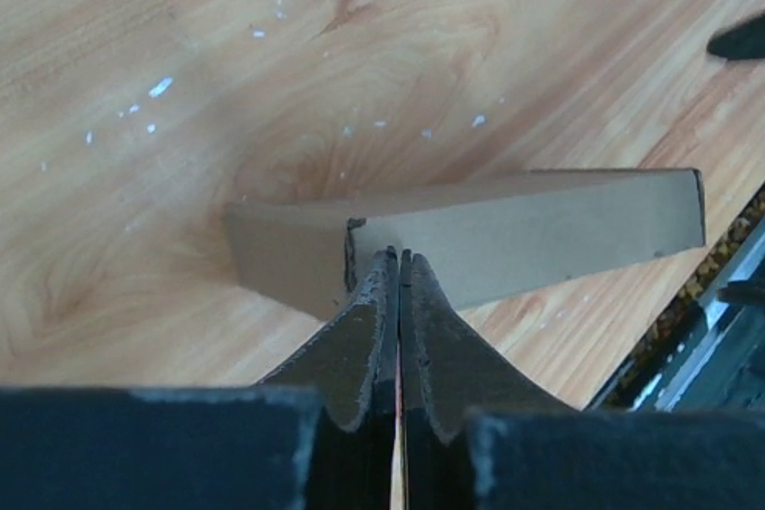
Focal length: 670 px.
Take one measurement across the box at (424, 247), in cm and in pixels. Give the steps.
Actual size ≈ 14.9 cm
Edge pixels: (237, 267), (702, 218)
Size in pixels = √((702 - 237)² + (267 - 218)²) = 468 px
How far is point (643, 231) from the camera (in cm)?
19.9
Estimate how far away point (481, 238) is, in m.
0.166
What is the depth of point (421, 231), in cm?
15.7
